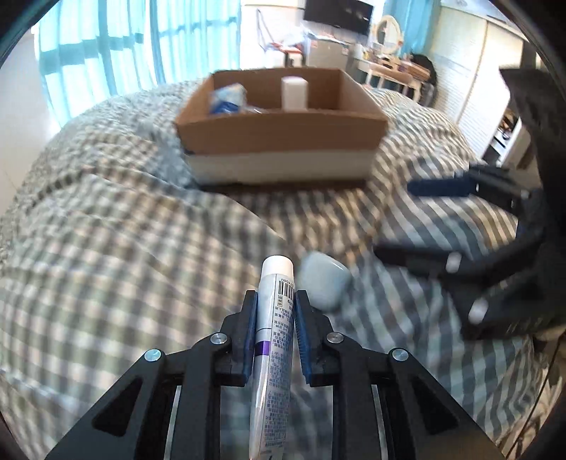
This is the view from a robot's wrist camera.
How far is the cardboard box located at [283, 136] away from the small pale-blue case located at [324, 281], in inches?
Somewhere around 6.0 inches.
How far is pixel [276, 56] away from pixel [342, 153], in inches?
Somewhere around 72.7 inches.
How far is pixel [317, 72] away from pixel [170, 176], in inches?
Somewhere around 11.5 inches.
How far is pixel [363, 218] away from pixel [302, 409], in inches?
Somewhere around 8.0 inches.
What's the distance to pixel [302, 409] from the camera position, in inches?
Pixel [302, 409] sits about 4.7 inches away.
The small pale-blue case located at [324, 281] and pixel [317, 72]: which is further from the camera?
My answer is pixel [317, 72].
